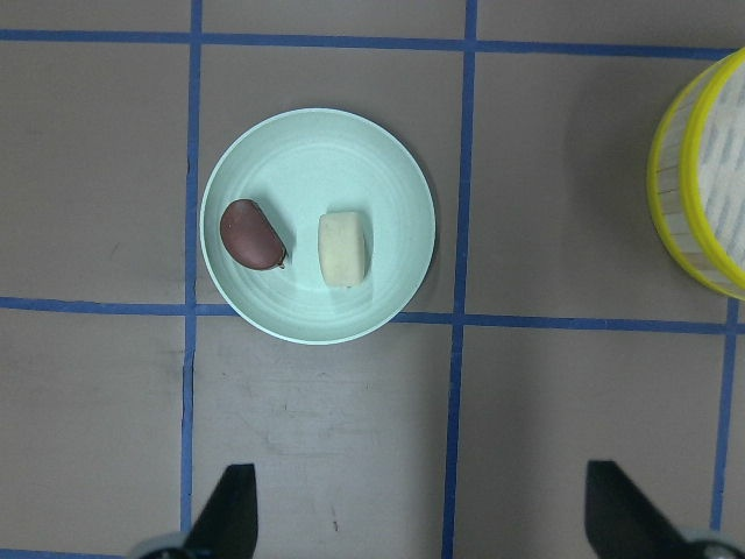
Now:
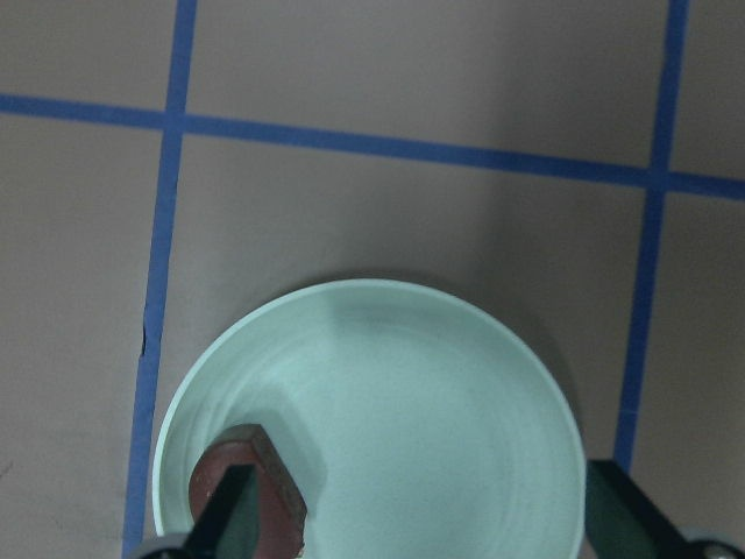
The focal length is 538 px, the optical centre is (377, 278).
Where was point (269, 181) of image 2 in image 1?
[250, 66]
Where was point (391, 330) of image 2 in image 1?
[325, 144]
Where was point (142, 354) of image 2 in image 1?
[187, 172]
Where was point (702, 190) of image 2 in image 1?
[496, 49]
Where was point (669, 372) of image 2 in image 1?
[487, 156]
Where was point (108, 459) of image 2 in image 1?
[173, 234]
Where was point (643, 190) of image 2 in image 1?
[462, 52]
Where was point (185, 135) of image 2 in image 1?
[203, 45]
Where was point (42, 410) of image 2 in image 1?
[134, 210]
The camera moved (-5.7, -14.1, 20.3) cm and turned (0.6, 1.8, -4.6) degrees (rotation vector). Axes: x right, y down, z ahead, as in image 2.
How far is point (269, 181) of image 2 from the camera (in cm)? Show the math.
Same point in image 1: (250, 66)
Lens distortion: small
With the camera's turn undone = (250, 66) rotated by (-0.6, -1.8, 4.6) degrees = (250, 61)
Disparity in y = 61 − 181 = -120 px
Pixels from centre = 61 − 278 = -217 px
Depth = (focal length × move down − pixels from centre × move ahead) / disparity = (538 × (-14.1) − (-217) × 20.3) / (-120) = (-7585.8 − (-4405.1)) / (-120) = -3180.7 / (-120) = 26.5 cm
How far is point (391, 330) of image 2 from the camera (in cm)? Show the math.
Same point in image 1: (325, 144)
Lens distortion: small
With the camera's turn undone = (325, 144) rotated by (-0.6, -1.8, 4.6) degrees = (319, 145)
Disparity in y = 145 − 330 = -185 px
Pixels from centre = 145 − 278 = -133 px
Depth = (focal length × move down − pixels from centre × move ahead) / disparity = (538 × (-14.1) − (-133) × 20.3) / (-185) = (-7585.8 − (-2699.9)) / (-185) = -4885.9 / (-185) = 26.4 cm
